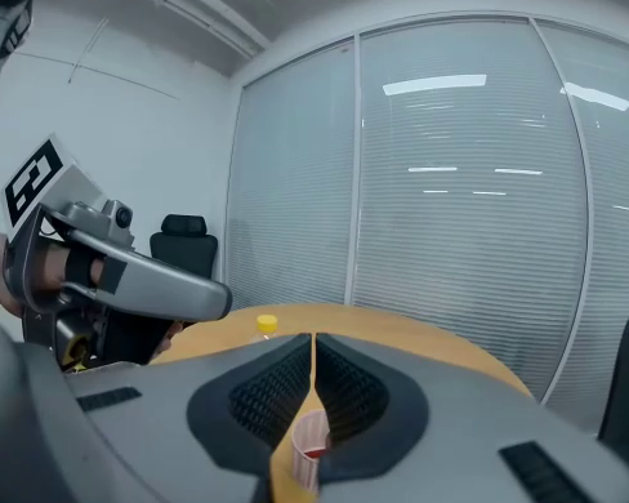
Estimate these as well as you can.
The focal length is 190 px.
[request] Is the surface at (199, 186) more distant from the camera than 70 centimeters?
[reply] yes
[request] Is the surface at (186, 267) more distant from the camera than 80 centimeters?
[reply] yes
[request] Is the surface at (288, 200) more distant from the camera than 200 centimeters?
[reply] no
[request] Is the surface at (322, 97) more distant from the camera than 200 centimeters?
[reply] no
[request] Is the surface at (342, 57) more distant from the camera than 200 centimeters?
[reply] no
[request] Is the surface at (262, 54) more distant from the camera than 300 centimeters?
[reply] no
